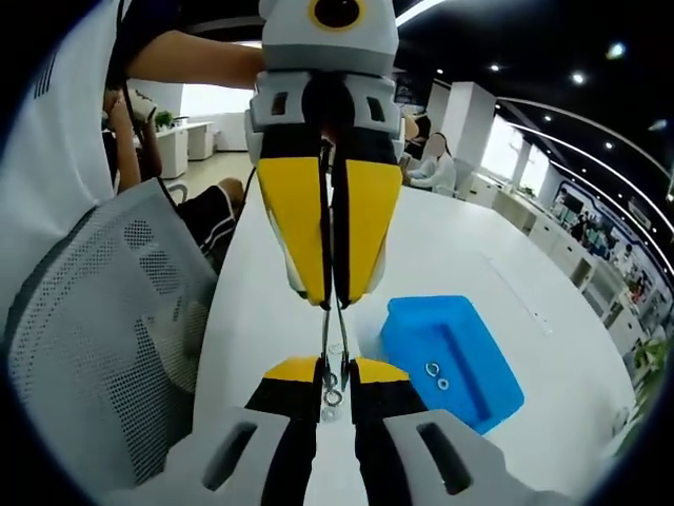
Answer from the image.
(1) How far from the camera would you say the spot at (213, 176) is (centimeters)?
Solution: about 265.8 cm
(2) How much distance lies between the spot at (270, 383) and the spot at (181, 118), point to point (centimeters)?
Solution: about 488.9 cm
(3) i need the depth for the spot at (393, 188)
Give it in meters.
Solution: about 0.092 m
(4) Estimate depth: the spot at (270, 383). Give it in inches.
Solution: about 3.1 in
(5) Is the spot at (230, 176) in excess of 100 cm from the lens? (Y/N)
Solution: Y
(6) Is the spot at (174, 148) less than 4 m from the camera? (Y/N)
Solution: Y
